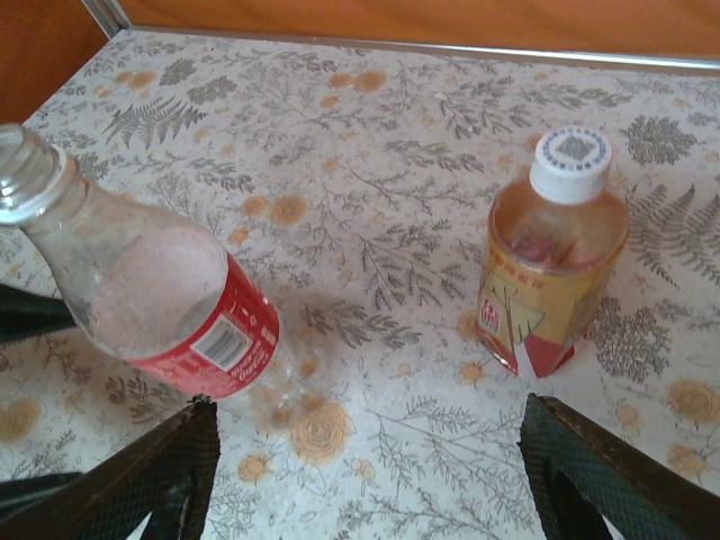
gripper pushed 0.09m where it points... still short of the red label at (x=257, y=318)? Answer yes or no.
yes
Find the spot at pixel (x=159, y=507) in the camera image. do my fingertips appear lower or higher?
higher
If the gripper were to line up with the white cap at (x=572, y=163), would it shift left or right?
right
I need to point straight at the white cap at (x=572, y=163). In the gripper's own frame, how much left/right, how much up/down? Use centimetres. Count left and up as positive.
[-8.1, 3.3]
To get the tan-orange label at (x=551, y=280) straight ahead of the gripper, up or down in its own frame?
down
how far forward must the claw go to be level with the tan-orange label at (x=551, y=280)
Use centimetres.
10.9
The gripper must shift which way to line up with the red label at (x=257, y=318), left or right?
left
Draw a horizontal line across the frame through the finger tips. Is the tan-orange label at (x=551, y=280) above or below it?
above
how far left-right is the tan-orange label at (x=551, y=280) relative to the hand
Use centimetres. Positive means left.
-8.6
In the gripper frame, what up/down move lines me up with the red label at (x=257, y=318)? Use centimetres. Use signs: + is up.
-4.9
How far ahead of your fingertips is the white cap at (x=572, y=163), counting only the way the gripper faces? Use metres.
0.102
